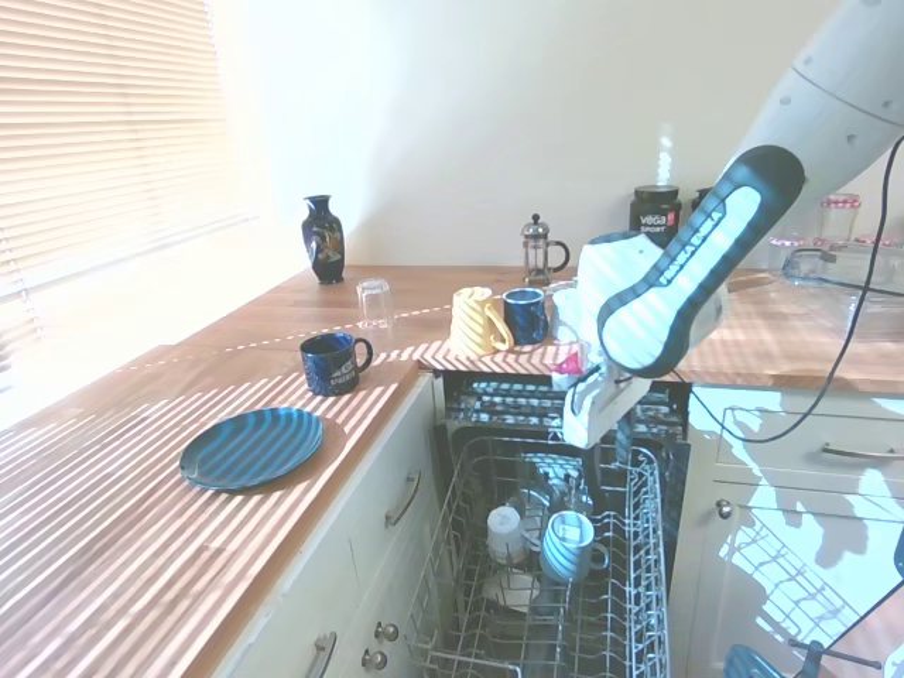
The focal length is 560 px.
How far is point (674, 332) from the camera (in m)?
0.556
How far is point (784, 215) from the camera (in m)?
0.492
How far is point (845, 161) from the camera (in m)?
0.474
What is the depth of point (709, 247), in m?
0.517
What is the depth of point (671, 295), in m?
0.548
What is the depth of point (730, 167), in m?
0.502
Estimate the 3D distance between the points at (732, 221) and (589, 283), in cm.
20.9
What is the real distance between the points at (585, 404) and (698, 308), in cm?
20.0
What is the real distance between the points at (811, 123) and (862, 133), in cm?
3.9
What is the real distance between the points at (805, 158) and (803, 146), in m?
0.011
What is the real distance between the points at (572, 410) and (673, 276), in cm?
22.5
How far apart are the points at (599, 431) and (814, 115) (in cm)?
41.9
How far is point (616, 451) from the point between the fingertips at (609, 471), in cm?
4.2
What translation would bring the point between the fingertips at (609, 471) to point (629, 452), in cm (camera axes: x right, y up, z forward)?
3.4, 2.4, 1.7
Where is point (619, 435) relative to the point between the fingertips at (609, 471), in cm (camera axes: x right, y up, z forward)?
1.9, 4.9, 1.6
